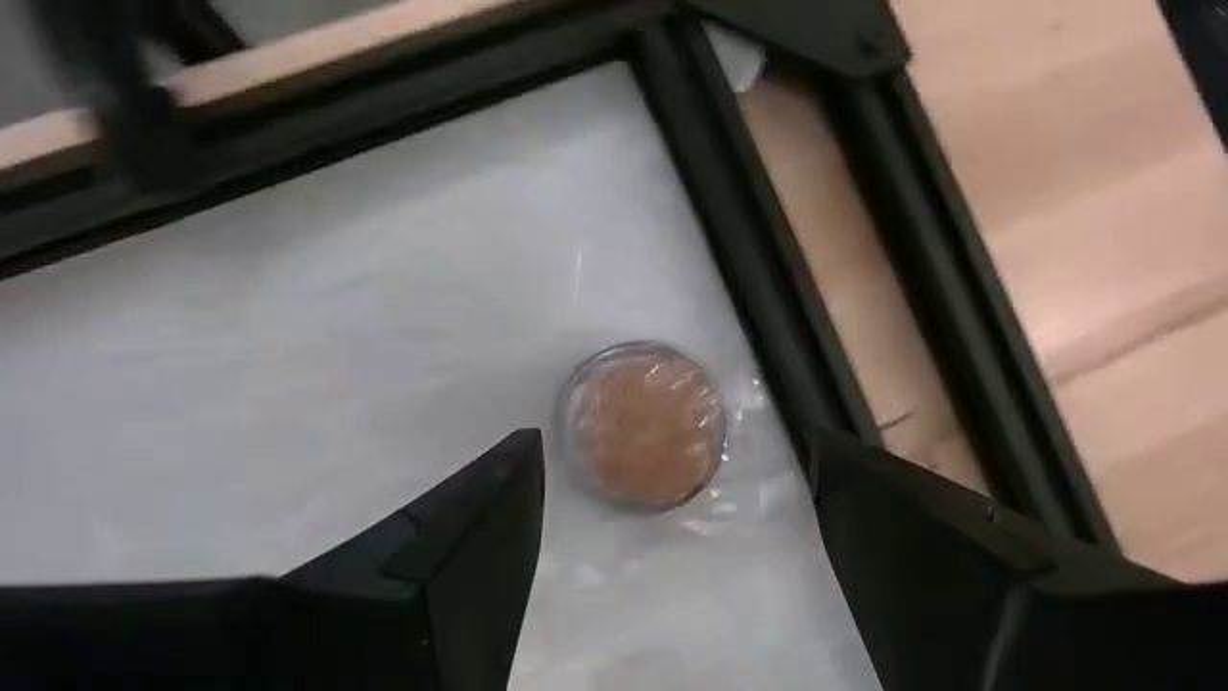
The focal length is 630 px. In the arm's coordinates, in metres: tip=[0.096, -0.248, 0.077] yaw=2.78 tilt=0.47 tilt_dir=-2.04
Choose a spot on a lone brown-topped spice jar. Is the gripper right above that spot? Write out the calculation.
Lone brown-topped spice jar: at (643, 427)
Spot straight below the gripper: (659, 444)
Offset right in the picture ≈ -0.004 m
Offset up in the picture ≈ 0.004 m
Picture right, in the arm's axes = (cos(yaw), sin(yaw)) = (cos(2.78), sin(2.78)) = (-0.935, 0.354)
Picture up, in the arm's axes = (-sin(yaw), cos(yaw)) = (-0.354, -0.935)
Move = offset right * picture right + offset up * picture up = -0.004 * (-0.935, 0.354) + 0.004 * (-0.354, -0.935) = (0.002, -0.005) m
Goal = tip + move = (0.096, -0.248) + (0.002, -0.005) = (0.098, -0.253) m
Distance to move = sqrt(0.002^2 + (-0.005)^2) = 0.005 m
Lined up (within 0.02 m)? 0.005 < 0.02, so yes
